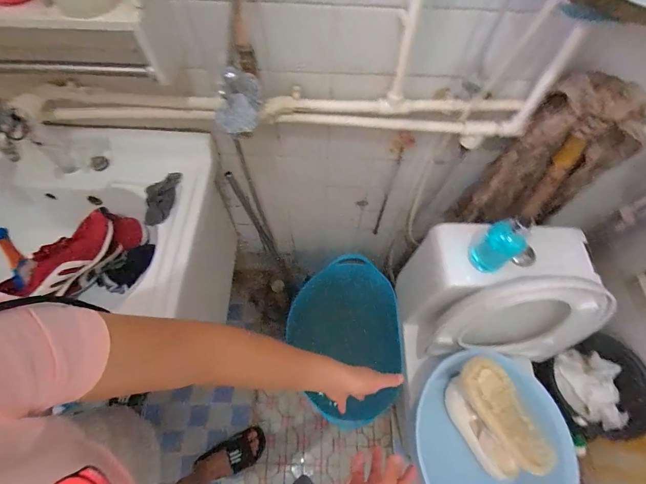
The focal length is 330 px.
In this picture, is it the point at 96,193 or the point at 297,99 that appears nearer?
the point at 297,99

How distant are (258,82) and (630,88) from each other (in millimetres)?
573

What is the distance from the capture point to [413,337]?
0.953 m

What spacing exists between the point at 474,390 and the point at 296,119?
711 millimetres

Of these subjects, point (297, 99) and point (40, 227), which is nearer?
point (297, 99)

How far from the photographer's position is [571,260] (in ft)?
2.367

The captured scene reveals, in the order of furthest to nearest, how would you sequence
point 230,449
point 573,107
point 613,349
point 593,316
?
point 230,449 → point 613,349 → point 593,316 → point 573,107

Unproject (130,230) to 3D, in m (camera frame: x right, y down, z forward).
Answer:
(-0.437, -0.026, 0.745)

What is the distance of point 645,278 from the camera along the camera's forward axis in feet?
2.824

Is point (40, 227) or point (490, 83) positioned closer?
point (490, 83)

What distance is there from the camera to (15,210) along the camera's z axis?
2.357 feet

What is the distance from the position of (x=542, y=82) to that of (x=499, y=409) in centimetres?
67.0

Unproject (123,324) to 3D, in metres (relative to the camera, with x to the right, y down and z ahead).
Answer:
(-0.191, 0.079, 0.314)

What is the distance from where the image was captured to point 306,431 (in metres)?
1.188

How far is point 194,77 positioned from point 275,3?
18.2cm

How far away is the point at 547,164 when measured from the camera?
62.6 cm

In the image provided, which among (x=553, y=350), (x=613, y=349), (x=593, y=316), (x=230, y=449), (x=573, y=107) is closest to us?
(x=573, y=107)

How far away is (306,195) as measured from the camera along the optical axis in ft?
3.085

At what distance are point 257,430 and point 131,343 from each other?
1.047 m

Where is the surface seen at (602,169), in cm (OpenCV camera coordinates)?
(52.7, -13.6, 62.0)

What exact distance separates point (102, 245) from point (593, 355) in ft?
4.542

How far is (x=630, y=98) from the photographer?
503 mm

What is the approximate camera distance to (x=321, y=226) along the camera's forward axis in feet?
3.534
